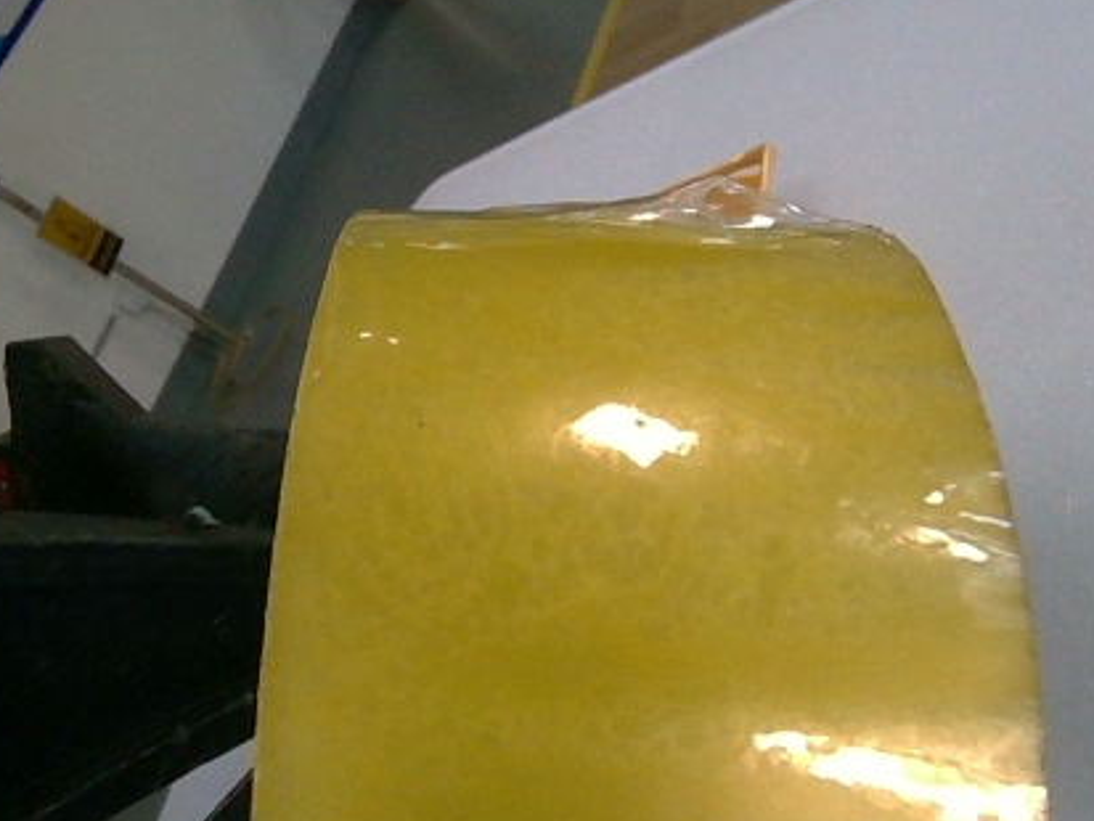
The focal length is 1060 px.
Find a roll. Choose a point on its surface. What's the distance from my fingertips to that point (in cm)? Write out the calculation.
Where the fingertips would meet: pixel (594, 721), depth: about 10.0 cm
Roll: pixel (645, 713), depth: about 6.4 cm
Ahead = object depth - fingertip depth = 6.4 - 10.0 = -3.6 cm
Right of the fingertips: about 0.0 cm
Down from the fingertips: about -0.9 cm
Total distance = sqrt(ahead^2 + right^2 + down^2) = sqrt((-3.6)^2 + 0.0^2 + (-0.9)^2) = 3.7 cm
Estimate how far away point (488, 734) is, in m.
0.064
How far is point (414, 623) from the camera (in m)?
0.065
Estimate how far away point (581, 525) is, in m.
0.067
